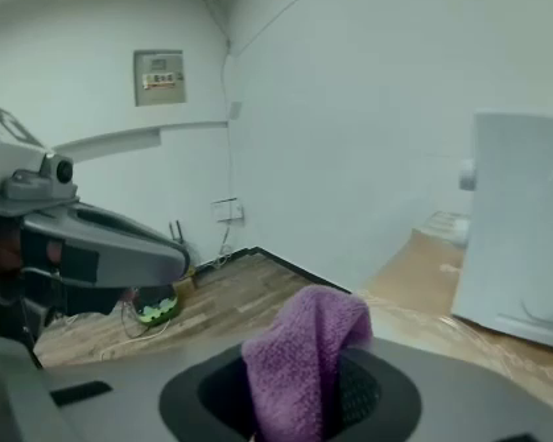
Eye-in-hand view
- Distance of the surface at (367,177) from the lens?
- The surface at (367,177) has a depth from the camera of 0.99 m.
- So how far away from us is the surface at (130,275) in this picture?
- The distance from the camera to the surface at (130,275) is 0.10 m.
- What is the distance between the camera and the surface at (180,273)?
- The range from the camera to the surface at (180,273) is 0.13 m.
